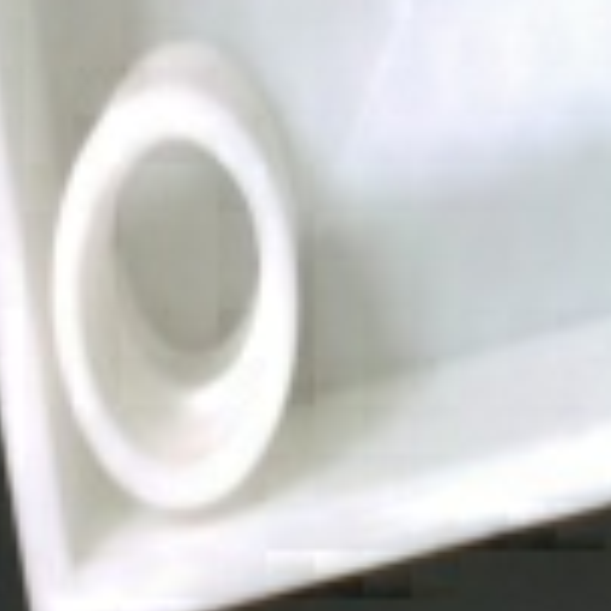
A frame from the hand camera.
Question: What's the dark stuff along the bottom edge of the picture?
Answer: A dark surface or background.

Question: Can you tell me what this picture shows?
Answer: It's a blurry close-up of a white, hollow ring or short tube sitting in the corner of a white tray or box with raised edges.

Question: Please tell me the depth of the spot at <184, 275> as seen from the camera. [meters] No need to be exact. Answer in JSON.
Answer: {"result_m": 0.15}

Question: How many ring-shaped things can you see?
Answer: Just one.

